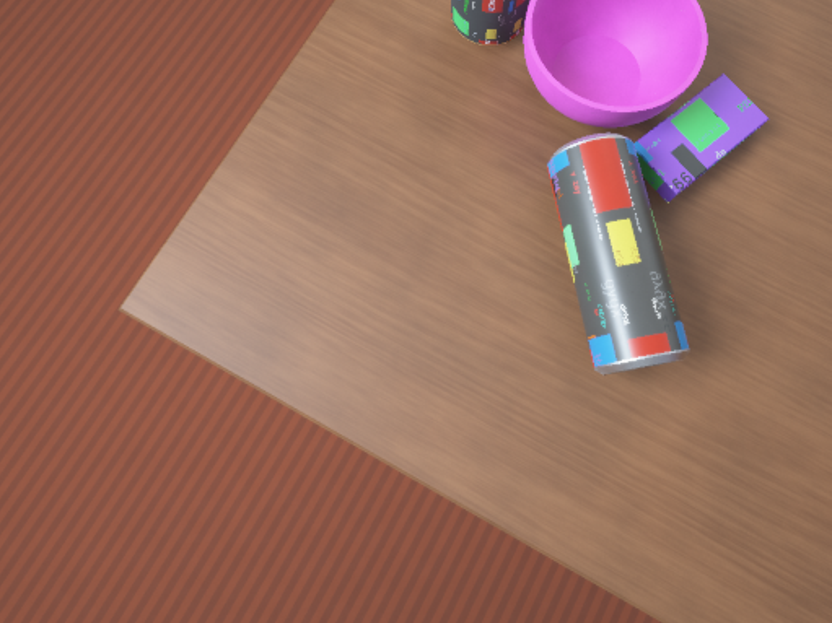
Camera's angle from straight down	10 deg
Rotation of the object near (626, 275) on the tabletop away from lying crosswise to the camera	81 deg
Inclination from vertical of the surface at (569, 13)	37 deg
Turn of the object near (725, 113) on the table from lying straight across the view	38 deg
